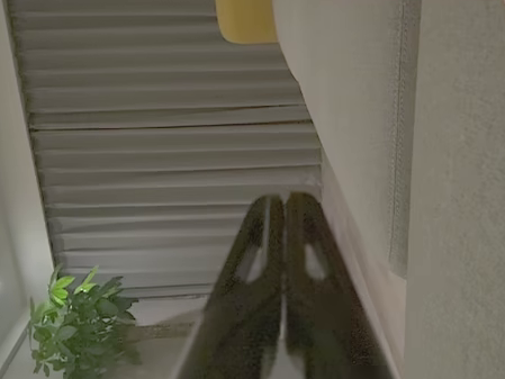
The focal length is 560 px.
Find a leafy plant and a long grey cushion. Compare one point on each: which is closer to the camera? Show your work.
Leafy plant: at (81, 321), depth ~ 337.6 cm
Long grey cushion: at (346, 28), depth ~ 70.6 cm
Compare the depths: 70.6 < 337.6
Closer: long grey cushion
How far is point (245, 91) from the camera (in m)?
3.776
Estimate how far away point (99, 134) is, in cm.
385.0
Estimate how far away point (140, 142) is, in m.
3.878
